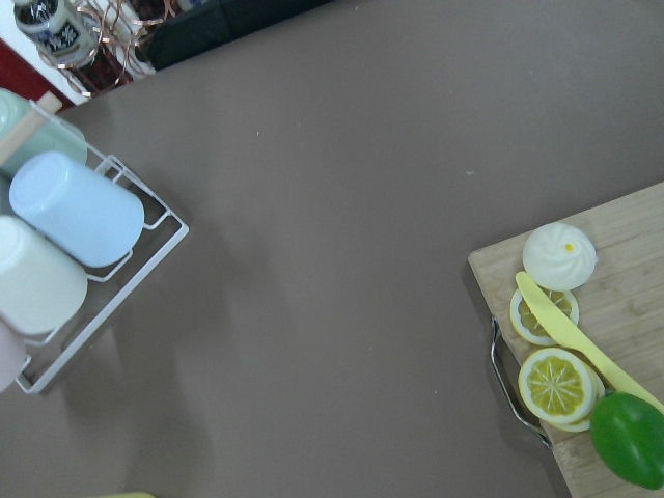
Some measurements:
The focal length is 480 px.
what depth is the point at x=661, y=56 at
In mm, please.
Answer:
Approximately 495 millimetres
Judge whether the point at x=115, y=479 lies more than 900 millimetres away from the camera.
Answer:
No
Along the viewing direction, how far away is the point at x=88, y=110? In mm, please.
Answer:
Approximately 583 millimetres
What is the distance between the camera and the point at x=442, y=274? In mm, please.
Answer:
Approximately 466 millimetres
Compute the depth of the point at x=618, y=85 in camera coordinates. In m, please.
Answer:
Approximately 0.494 metres
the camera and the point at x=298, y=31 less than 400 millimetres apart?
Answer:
No
